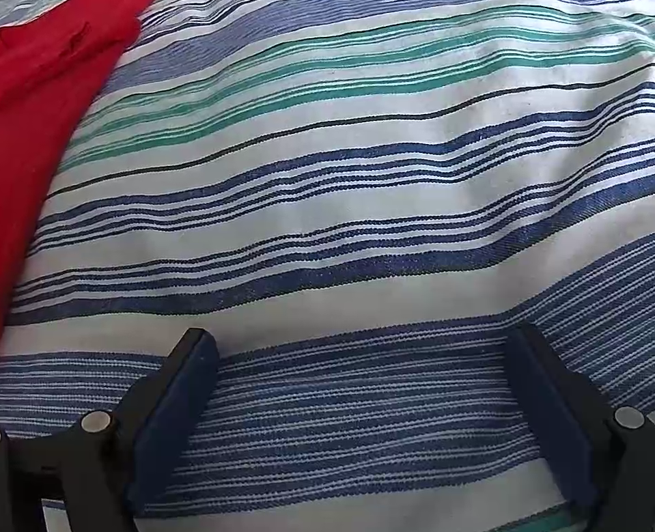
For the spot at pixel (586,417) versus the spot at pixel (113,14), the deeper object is the spot at pixel (113,14).
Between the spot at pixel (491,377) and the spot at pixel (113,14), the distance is 0.34 meters.
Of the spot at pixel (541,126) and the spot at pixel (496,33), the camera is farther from the spot at pixel (496,33).
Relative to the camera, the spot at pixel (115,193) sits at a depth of 0.15 meters.
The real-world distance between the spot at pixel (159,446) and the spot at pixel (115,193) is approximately 0.11 meters.
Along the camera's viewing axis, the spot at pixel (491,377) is 0.09 meters out.
